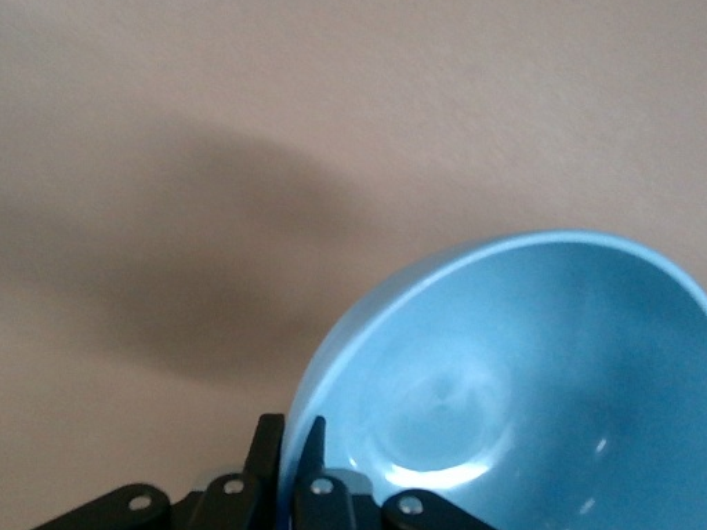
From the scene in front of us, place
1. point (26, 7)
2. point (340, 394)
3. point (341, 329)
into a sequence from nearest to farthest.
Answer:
1. point (341, 329)
2. point (340, 394)
3. point (26, 7)

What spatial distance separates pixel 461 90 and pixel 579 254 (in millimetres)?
150

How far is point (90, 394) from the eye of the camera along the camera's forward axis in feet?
0.97

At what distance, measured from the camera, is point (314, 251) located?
292 millimetres

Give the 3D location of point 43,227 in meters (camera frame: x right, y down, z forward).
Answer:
(-0.157, -0.019, 0.261)

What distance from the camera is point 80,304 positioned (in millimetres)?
278

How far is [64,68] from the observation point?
0.789 ft

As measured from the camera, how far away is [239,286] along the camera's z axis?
29.0cm

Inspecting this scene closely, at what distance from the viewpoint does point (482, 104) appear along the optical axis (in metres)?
0.28

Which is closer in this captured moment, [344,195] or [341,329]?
[341,329]

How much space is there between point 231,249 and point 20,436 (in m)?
0.17

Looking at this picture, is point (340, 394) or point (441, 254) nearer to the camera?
point (441, 254)

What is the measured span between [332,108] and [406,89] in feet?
0.13

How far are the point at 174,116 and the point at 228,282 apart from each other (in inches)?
3.55

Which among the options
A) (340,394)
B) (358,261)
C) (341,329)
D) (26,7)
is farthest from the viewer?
(358,261)

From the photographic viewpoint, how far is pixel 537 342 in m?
0.18

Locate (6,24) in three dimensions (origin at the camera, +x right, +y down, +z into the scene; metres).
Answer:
(-0.156, -0.109, 0.230)

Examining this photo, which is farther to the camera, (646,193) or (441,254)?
(646,193)

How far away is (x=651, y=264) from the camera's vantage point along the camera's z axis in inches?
5.67

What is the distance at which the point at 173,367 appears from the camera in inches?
11.77

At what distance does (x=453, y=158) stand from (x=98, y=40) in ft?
0.60

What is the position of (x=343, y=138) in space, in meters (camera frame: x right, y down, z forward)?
(-0.006, -0.065, 0.275)
